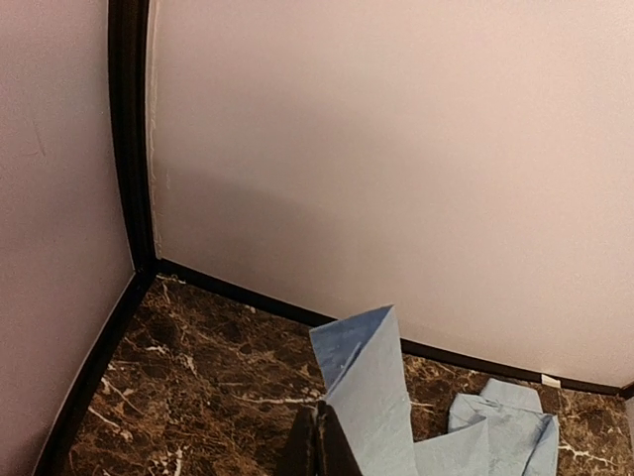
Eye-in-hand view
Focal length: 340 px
(1) Which is closer to where the photo was taken from, point [432, 311] or point [137, 367]?
1. point [432, 311] 2. point [137, 367]
Solution: 2
(2) What's the straight distance from point [292, 12] over to point [557, 324]?
1. 37 cm 2. 24 cm 3. 91 cm 4. 58 cm
Solution: 4
(3) Depth of point [278, 98] from the viewer?
1. 8 cm 2. 19 cm 3. 12 cm 4. 30 cm
Solution: 4
(4) I'm trying to tell which is farther from the camera, point [292, 12] or point [341, 142].
1. point [341, 142] 2. point [292, 12]
Solution: 1
(5) Compared with point [316, 23], is point [557, 324] farther from the camera?
1. Yes 2. No
Solution: 1
(6) Estimate the real-world distance between point [278, 98] and point [316, 23].
1. 8 cm 2. 2 cm 3. 4 cm
Solution: 1
